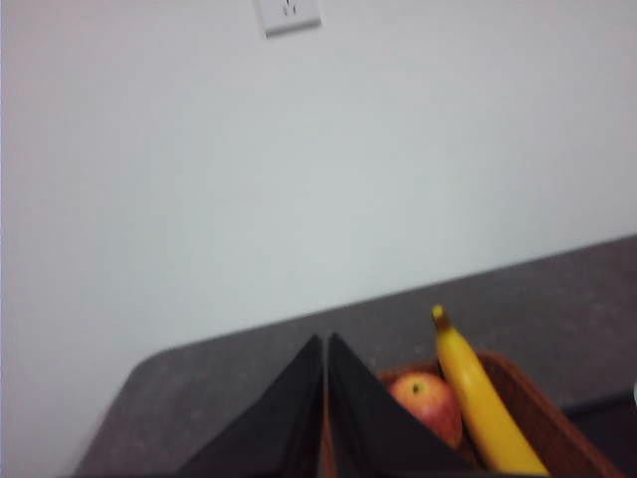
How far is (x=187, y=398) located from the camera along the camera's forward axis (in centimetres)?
61.5

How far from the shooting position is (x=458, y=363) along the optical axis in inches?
16.61

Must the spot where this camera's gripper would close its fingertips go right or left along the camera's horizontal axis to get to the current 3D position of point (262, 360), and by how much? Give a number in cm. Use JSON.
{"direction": "left", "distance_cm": 9.5}

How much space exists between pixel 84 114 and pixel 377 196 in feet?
1.524

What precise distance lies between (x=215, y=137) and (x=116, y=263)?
25.5cm

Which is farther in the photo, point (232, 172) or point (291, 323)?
point (291, 323)

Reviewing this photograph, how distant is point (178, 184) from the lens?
0.708 meters

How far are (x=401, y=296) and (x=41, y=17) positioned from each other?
0.690 metres

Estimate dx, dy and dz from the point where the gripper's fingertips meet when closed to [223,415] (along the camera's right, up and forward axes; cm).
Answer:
(-12.8, -18.9, 44.0)

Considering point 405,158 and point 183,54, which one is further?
point 405,158

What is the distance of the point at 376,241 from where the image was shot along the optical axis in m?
0.770

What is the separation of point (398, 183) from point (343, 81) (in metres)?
0.185

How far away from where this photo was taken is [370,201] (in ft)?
2.466

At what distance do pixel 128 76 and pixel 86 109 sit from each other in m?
0.080

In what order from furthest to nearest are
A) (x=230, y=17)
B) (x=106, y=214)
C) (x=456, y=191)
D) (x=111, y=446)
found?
1. (x=456, y=191)
2. (x=106, y=214)
3. (x=230, y=17)
4. (x=111, y=446)

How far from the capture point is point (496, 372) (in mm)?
447

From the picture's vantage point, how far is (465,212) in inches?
30.66

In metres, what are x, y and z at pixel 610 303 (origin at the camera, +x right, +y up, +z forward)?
(0.393, -0.088, 0.628)

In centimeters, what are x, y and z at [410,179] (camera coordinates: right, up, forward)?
(14.1, 10.0, 75.2)

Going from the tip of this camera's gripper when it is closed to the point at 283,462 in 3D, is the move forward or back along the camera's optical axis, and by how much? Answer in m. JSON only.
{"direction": "back", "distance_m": 0.054}

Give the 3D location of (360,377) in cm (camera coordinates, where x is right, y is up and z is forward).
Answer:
(0.7, -2.9, 9.5)

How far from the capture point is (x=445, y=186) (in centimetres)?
76.2

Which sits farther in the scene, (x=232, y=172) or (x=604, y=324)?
(x=232, y=172)

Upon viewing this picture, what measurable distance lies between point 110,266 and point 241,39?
15.96 inches

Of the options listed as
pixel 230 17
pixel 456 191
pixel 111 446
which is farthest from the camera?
pixel 456 191

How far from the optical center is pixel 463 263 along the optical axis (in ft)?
2.635

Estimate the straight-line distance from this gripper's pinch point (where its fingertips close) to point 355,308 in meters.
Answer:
0.660
